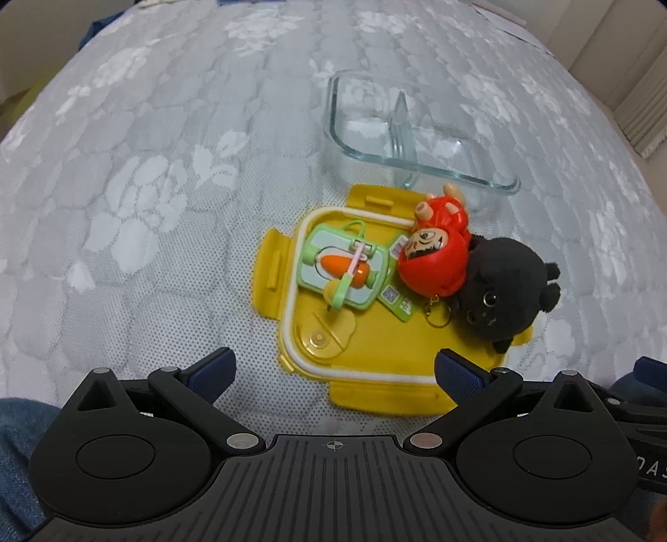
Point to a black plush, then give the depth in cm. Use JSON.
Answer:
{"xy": [505, 287], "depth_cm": 18.6}

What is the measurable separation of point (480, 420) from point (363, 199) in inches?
8.85

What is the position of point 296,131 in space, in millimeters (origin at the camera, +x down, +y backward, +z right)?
(-150, -297, -39)

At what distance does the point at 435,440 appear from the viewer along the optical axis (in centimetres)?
6.1

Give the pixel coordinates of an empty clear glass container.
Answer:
[417, 138]

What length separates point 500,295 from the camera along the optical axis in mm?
186

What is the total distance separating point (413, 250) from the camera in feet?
0.689

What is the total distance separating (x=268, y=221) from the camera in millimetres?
251

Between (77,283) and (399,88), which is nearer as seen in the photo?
(77,283)

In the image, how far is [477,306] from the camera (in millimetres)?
195

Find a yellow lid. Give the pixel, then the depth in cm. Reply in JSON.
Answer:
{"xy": [367, 355], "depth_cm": 21.7}

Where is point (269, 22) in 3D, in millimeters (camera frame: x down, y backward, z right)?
(-450, -407, -116)

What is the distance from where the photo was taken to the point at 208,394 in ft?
0.357

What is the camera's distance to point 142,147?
258 mm

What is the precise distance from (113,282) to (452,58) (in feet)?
2.076

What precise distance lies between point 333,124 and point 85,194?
0.249 metres

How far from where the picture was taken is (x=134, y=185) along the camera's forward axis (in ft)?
0.786

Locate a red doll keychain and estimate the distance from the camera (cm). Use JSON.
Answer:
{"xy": [438, 254], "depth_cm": 19.7}

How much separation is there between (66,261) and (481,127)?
1.684ft

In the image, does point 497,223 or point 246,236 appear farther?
point 497,223

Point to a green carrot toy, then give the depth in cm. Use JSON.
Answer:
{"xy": [343, 267], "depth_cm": 20.2}

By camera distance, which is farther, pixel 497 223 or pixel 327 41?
pixel 327 41
